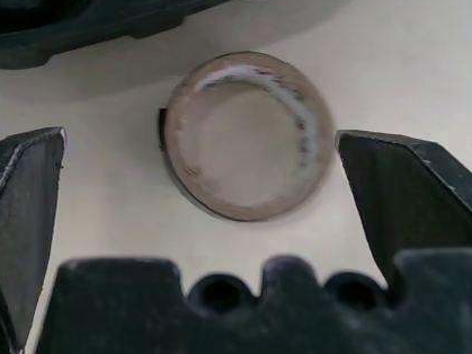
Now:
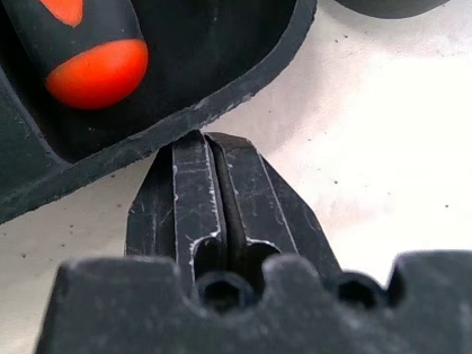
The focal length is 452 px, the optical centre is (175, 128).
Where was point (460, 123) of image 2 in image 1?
[444, 26]
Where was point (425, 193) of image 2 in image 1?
[415, 72]
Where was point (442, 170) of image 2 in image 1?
[428, 57]
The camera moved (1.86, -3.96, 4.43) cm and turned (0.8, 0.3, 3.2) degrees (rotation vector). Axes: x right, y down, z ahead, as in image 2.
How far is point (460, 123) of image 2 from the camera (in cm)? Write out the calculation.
In image 1: (444, 26)
Lens distortion: small
Without the rotation = (444, 26) rotated by (-0.8, -0.3, -3.2) degrees = (434, 18)
Shift in y = 18 − 123 = -105 px
Pixels from centre = 18 − 128 = -110 px
Depth = (focal length × move down − pixels from centre × move ahead) / shift = (452 × (-3.96) − (-110) × 4.43) / (-105) = (-1789.92 − (-487.3)) / (-105) = -1302.62 / (-105) = 12.4 cm
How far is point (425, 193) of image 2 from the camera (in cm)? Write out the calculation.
In image 1: (415, 72)
Lens distortion: small
Without the rotation = (415, 72) rotated by (-0.8, -0.3, -3.2) degrees = (408, 65)
Shift in y = 65 − 193 = -128 px
Pixels from centre = 65 − 128 = -63 px
Depth = (focal length × move down − pixels from centre × move ahead) / shift = (452 × (-3.96) − (-63) × 4.43) / (-128) = (-1789.92 − (-279.09)) / (-128) = -1510.83 / (-128) = 11.8 cm
